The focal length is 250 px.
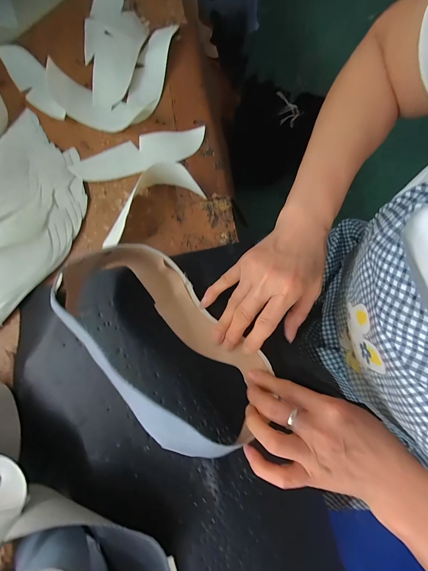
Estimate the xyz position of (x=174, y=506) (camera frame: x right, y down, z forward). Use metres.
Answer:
(-0.041, 0.229, 0.260)

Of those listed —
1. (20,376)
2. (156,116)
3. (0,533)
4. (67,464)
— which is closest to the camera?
(0,533)

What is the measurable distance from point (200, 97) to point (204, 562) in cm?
59.7

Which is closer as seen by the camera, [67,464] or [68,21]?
[67,464]

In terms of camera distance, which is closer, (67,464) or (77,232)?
(67,464)

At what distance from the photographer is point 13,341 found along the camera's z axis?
1.061 feet

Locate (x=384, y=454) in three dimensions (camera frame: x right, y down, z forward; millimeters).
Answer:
(143, 142, 210)

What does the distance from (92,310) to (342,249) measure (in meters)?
0.38

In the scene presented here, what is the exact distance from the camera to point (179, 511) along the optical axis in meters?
0.26

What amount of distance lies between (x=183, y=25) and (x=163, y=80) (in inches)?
4.97

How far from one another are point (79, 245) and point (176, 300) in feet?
0.56

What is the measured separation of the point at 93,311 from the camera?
30.4cm

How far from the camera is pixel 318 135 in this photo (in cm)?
29.4

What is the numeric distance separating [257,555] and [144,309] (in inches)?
11.01

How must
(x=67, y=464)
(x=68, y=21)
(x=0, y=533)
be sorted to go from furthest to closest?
1. (x=68, y=21)
2. (x=67, y=464)
3. (x=0, y=533)

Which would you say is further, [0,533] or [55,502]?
[55,502]

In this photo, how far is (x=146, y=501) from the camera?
10.35 inches

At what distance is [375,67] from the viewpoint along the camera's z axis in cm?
26.7

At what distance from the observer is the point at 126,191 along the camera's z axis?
14.39 inches

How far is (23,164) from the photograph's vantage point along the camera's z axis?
363 millimetres

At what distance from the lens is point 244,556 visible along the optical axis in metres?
0.25

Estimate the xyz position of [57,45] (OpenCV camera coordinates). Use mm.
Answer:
(-265, -407, 425)

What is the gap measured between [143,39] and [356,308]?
1.732 ft
